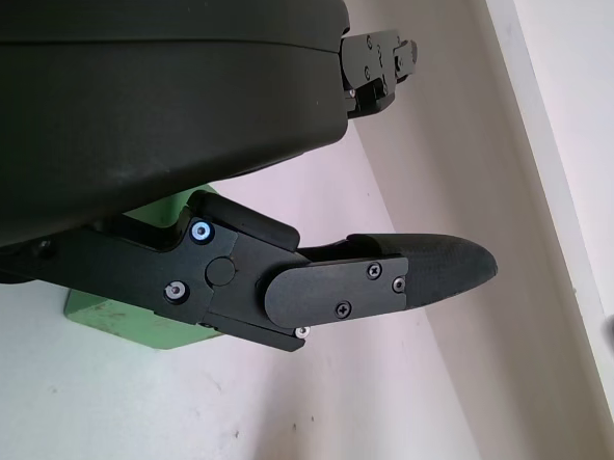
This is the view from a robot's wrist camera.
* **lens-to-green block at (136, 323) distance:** 13.4 cm.
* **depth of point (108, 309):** 12.5 cm.
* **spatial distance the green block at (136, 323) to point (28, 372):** 3.1 cm.
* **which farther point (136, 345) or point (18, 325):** Point (136, 345).
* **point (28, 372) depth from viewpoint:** 11.6 cm.
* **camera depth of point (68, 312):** 12.6 cm.
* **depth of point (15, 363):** 11.4 cm.
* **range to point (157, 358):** 15.3 cm.
